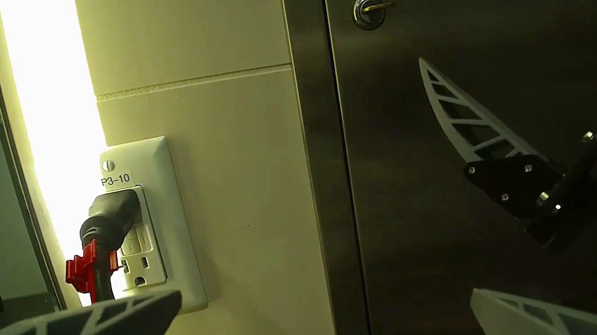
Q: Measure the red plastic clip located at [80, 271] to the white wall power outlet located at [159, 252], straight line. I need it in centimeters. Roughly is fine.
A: Approximately 8 centimeters.
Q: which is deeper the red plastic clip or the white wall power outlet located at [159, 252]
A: The white wall power outlet.
